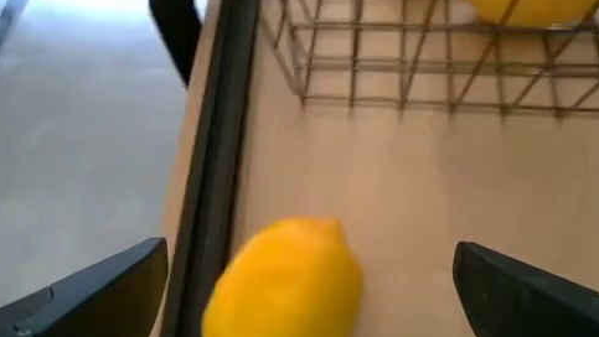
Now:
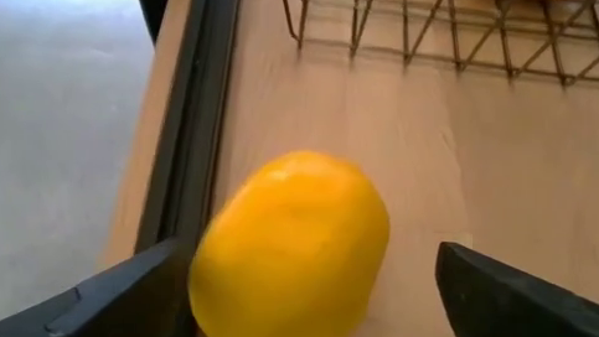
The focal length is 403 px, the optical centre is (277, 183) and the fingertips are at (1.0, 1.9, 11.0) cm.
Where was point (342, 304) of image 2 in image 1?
out of view
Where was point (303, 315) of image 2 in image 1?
out of view
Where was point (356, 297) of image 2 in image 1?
[334, 334]
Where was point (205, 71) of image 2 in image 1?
[219, 140]
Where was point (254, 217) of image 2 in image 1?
[248, 278]
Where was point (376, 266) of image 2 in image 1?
[354, 311]
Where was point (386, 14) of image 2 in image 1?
[383, 63]
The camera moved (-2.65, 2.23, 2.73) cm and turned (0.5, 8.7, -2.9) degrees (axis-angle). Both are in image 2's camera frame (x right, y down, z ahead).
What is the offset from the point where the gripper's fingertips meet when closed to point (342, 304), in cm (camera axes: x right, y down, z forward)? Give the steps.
In image 1: out of view, so can't triangulate
Estimated depth ≈ 10.7 cm
Right of the camera = (x - centre x) · depth / focal length = (342 - 277) · 10.7 / 403 = 1.7 cm
Down from the camera = (y - centre y) · depth / focal length = (304 - 183) · 10.7 / 403 = 3.2 cm
Offset = (right, down, depth) - fingertips = (1.7, 3.2, 10.7) - (1.0, 1.9, 11.0) = (0.7, 1.3, -0.3) cm
Would closing now pinch that exact spot? maybe
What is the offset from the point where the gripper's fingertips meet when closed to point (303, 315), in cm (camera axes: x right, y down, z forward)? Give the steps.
In image 1: out of view, so can't triangulate
Estimated depth ≈ 10.0 cm
Right of the camera = (x - centre x) · depth / focal length = (303 - 277) · 10.0 / 403 = 0.6 cm
Down from the camera = (y - centre y) · depth / focal length = (315 - 183) · 10.0 / 403 = 3.3 cm
Offset = (right, down, depth) - fingertips = (0.6, 3.3, 10.0) - (1.0, 1.9, 11.0) = (-0.4, 1.4, -1.0) cm
Would closing now pinch that exact spot? yes
